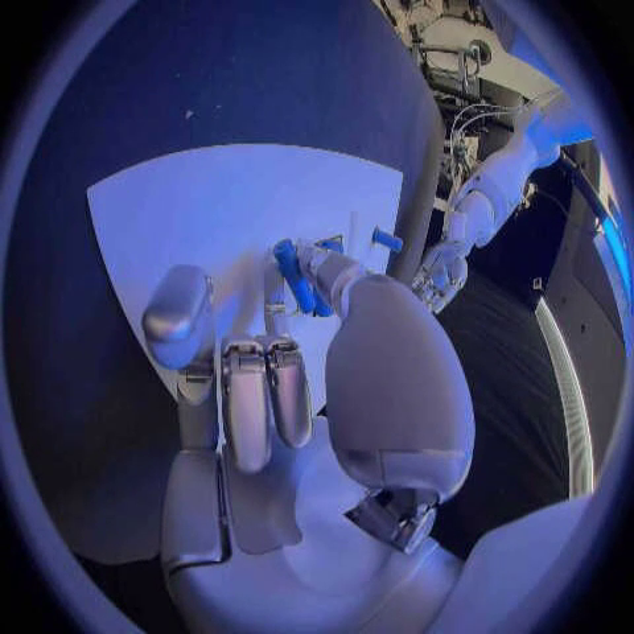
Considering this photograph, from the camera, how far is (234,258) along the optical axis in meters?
0.125

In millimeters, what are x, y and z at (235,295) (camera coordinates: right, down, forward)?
(-62, -14, 138)

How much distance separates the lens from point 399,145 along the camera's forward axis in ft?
0.773

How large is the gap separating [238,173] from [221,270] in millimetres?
57

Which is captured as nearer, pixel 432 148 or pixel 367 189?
pixel 367 189

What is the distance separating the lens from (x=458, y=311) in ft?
4.463

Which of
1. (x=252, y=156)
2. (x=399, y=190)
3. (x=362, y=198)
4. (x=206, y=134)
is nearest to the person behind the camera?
(x=206, y=134)

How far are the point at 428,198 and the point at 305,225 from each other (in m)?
0.540

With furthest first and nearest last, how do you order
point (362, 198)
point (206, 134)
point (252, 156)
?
point (362, 198), point (252, 156), point (206, 134)

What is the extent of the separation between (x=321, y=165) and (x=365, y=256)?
0.143 m

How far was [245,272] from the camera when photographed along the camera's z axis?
13.6 cm

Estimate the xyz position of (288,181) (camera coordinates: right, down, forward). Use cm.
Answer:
(-2.0, -8.9, 13.2)

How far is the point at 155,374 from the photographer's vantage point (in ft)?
0.344

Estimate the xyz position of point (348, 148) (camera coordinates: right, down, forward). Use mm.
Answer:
(38, -148, 163)

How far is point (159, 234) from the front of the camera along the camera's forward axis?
3.15 inches

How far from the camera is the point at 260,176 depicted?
0.375 feet

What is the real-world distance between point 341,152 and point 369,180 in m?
0.067

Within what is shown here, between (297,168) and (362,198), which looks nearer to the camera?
(297,168)

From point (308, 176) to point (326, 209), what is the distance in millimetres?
38

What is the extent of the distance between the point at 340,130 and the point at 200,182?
14.3 cm

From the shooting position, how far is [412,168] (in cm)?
30.3

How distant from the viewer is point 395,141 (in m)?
0.223
